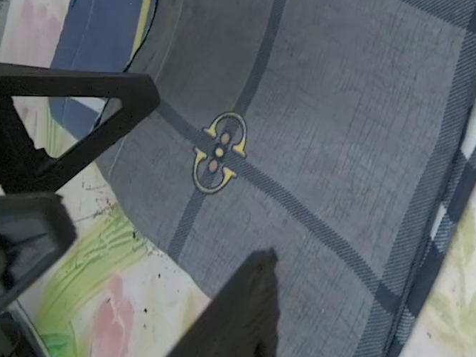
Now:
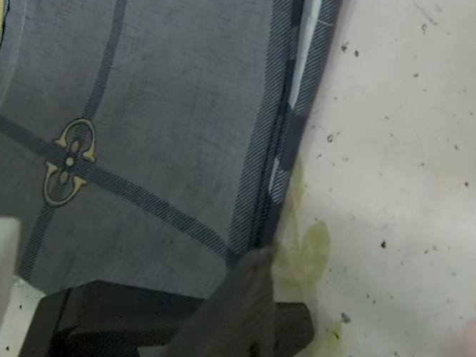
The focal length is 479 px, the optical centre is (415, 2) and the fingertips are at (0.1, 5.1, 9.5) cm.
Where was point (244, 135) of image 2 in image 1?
[410, 173]
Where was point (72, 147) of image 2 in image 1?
[222, 138]
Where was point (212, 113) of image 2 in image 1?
[371, 140]
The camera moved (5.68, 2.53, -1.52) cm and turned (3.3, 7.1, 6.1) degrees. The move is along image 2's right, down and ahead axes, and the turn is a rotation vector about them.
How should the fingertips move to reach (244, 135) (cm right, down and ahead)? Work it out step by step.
Same point in image 1: (410, 173)
Lens distortion: small
Corrected for the turn = (410, 173) rotated by (-3.3, -7.1, -6.1) degrees = (370, 209)
Parallax in x = 370 - 244 = 126 px
Pixels from centre = 370 - 415 = -45 px
Depth = (focal length * move right - pixels from centre * move ahead) / parallax = (479 * 5.68 - (-45) * (-1.52)) / 126 = (2720.72 - 68.4) / 126 = 2652.32 / 126 = 21.1 cm
Right of the camera ~ -7.5 cm
Down from the camera ~ 5.4 cm
Offset = (right, down, depth) - fingertips = (-7.5, 5.4, 21.1) - (0.1, 5.1, 9.5) = (-7.6, 0.3, 11.6) cm
Between the fingers? no
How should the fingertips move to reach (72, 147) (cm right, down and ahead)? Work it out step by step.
Same point in image 1: (222, 138)
Lens distortion: small
Corrected for the turn = (222, 138) rotated by (-3.3, -7.1, -6.1) degrees = (163, 202)
Parallax in x = 163 - 72 = 91 px
Pixels from centre = 163 - 415 = -252 px
Depth = (focal length * move right - pixels from centre * move ahead) / parallax = (479 * 5.68 - (-252) * (-1.52)) / 91 = (2720.72 - 383.04) / 91 = 2337.68 / 91 = 25.7 cm
Right of the camera ~ -18.5 cm
Down from the camera ~ 7.3 cm
Offset = (right, down, depth) - fingertips = (-18.5, 7.3, 25.7) - (0.1, 5.1, 9.5) = (-18.6, 2.2, 16.2) cm
Between the fingers? no
